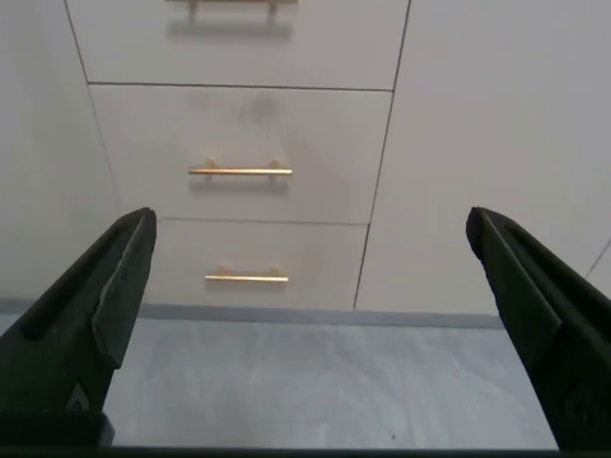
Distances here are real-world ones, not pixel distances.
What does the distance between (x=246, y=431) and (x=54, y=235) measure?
0.51 metres

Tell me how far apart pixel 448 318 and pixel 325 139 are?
546 millimetres

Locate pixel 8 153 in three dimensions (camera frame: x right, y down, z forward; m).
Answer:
(-0.472, -0.120, 0.631)

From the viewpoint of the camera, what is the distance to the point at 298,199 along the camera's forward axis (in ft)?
2.34

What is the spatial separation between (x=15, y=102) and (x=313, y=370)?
0.70 metres

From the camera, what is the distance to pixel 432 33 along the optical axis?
0.56 metres

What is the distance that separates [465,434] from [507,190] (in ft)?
1.50

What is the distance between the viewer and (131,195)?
688mm

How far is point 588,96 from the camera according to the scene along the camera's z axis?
63.1 centimetres

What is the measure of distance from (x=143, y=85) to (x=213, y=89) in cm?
9.7

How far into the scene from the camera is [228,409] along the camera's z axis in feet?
2.60

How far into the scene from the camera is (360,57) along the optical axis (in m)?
0.57

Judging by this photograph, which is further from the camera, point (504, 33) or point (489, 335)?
point (489, 335)

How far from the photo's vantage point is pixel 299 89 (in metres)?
0.59

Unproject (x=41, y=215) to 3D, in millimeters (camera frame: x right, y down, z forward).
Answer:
(-474, -24, 718)

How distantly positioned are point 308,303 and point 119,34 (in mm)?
631

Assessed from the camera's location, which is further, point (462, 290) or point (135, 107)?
point (462, 290)

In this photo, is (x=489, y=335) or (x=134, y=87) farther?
(x=489, y=335)

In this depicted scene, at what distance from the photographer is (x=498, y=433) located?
792 millimetres

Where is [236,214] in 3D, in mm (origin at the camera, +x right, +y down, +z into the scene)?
(-123, -26, 729)

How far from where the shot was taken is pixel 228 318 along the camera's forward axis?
92.0 cm
